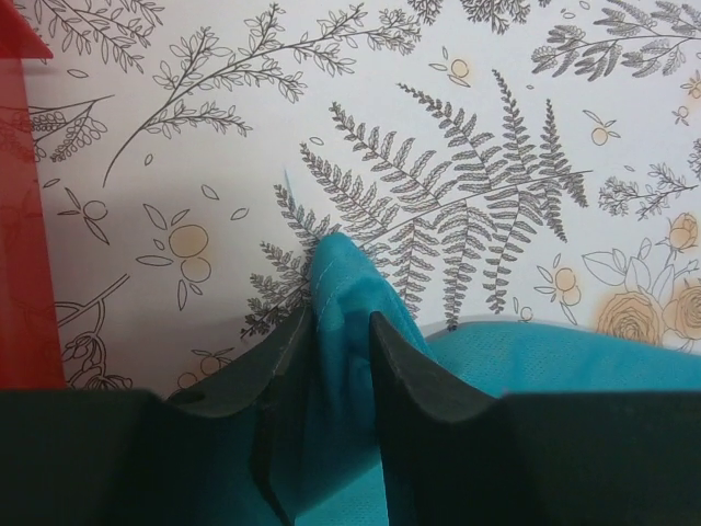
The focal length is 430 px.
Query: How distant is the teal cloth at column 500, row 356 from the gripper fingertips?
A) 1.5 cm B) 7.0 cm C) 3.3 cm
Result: B
